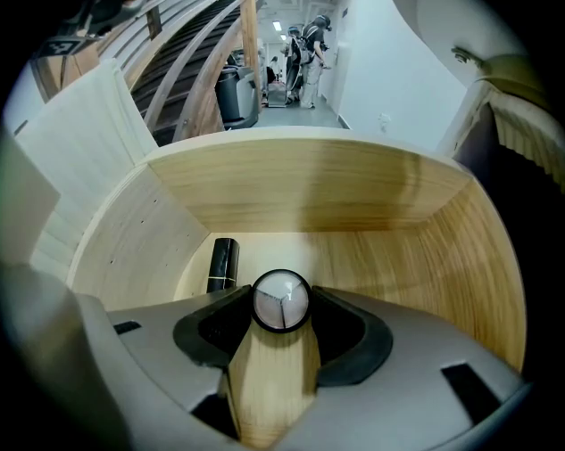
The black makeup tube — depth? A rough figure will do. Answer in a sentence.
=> The black makeup tube has a depth from the camera of 11 centimetres.
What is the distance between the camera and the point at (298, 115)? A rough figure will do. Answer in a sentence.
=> The camera is separated from the point at (298, 115) by 158 centimetres.
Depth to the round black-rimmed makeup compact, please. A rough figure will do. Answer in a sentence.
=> In camera coordinates, the round black-rimmed makeup compact has a depth of 10 centimetres.
